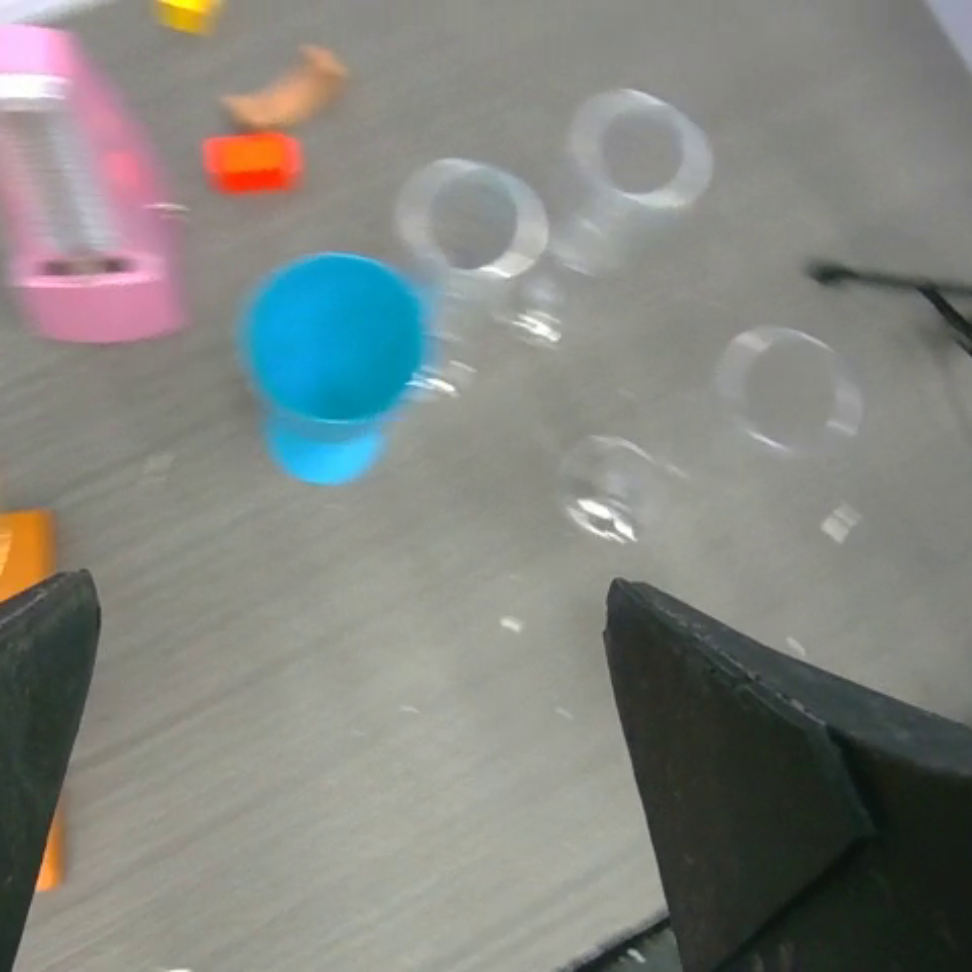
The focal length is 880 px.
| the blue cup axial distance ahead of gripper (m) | 0.27 |
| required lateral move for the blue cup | left |
